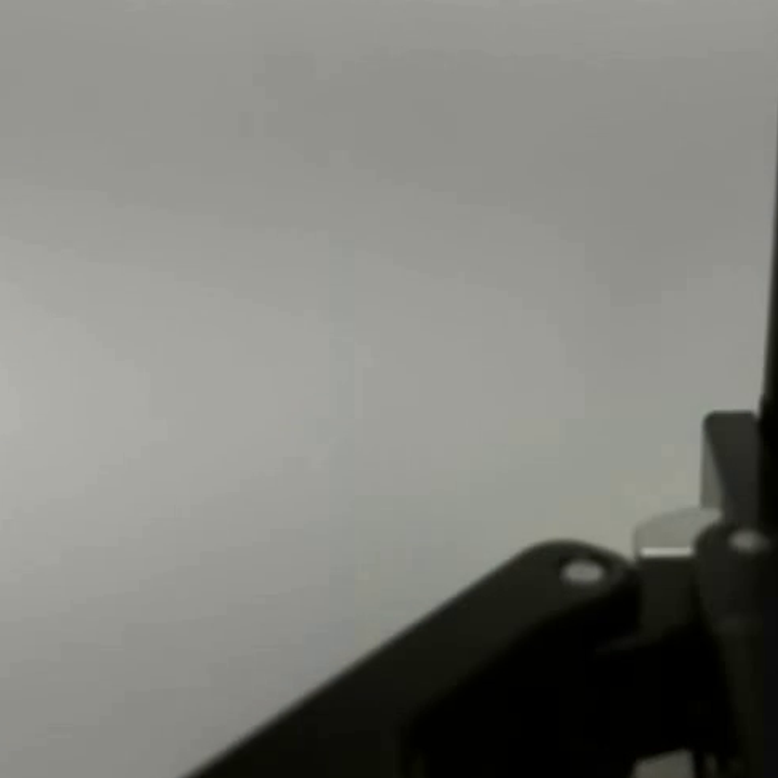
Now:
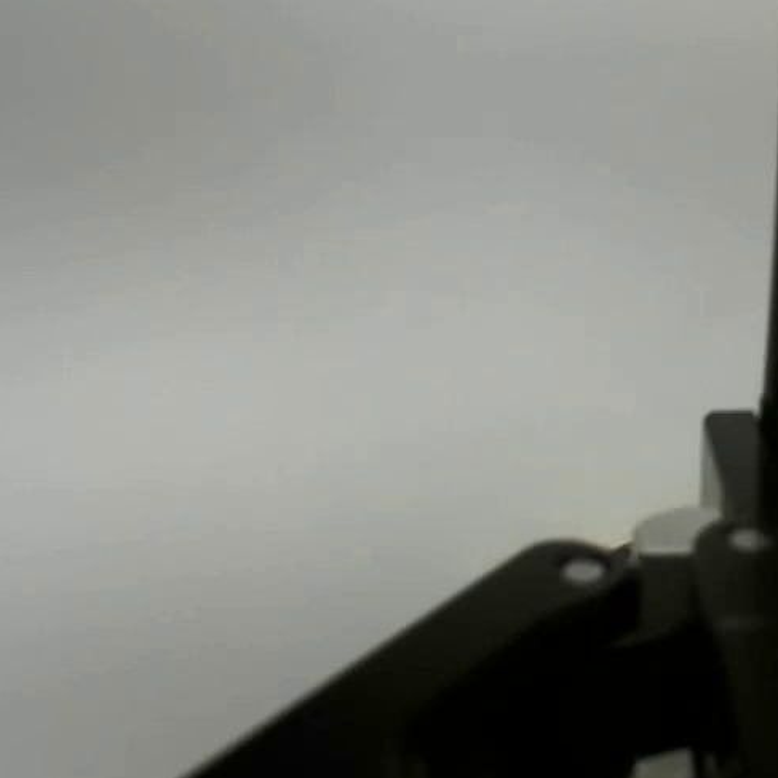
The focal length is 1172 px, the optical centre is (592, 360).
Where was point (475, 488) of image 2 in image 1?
[512, 482]
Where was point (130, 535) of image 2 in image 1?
[172, 495]
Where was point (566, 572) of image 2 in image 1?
on the gripper
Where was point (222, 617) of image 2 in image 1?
[261, 576]
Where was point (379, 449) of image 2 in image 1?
[421, 437]
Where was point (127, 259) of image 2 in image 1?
[169, 220]
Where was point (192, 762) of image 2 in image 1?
[230, 696]
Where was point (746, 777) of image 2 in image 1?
on the gripper
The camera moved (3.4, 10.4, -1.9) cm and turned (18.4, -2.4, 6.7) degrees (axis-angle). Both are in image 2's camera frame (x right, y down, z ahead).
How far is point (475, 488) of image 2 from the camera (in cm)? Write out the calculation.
Same point in image 1: (512, 482)
Lens distortion: small
Without the rotation = (512, 482) rotated by (-18.4, 2.4, -6.7) degrees = (596, 895)
Disparity in y = 895 - 488 = 407 px
Pixels from centre = 895 - 360 = 535 px
Depth = (focal length · move down - pixels from centre · move ahead) / disparity = (1172 · 10.4 - 535 · (-1.9)) / 407 = (12188.8 - (-1016.5)) / 407 = 13205.3 / 407 = 32.4 cm
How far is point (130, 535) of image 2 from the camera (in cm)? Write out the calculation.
Same point in image 1: (172, 495)
Lens distortion: small
Without the rotation = (172, 495) rotated by (-18.4, 2.4, -6.7) degrees = (231, 952)
Disparity in y = 952 - 535 = 417 px
Pixels from centre = 952 - 360 = 592 px
Depth = (focal length · move down - pixels from centre · move ahead) / disparity = (1172 · 10.4 - 592 · (-1.9)) / 417 = (12188.8 - (-1124.8)) / 417 = 13313.6 / 417 = 31.9 cm
